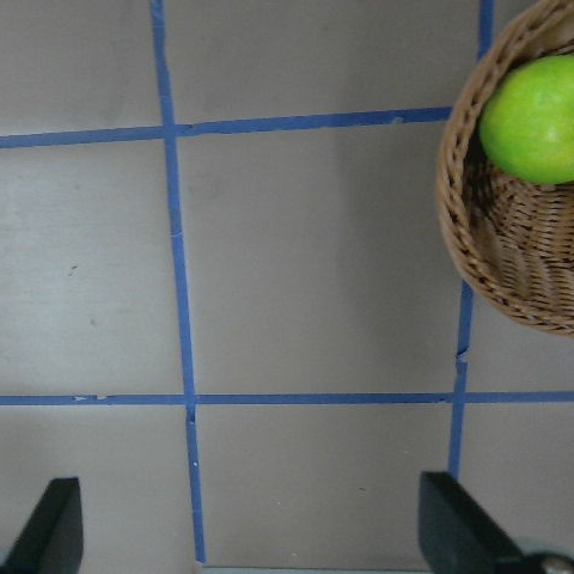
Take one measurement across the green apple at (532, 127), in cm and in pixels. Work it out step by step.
True span ≈ 7.4 cm
Edges: (532, 62), (532, 182)
Apparent span = 182 - 62 = 120 px
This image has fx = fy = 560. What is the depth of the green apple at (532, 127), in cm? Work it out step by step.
Depth = focal length × true span / apparent span = 560 × 7.4 / 120 = 34.5 cm
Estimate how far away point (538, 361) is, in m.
0.468
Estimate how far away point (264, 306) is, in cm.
47.8
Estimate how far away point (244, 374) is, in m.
0.499
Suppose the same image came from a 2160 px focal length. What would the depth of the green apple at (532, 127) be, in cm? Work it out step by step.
Depth = focal length × true span / apparent span = 2160 × 7.4 / 120 = 133.2 cm
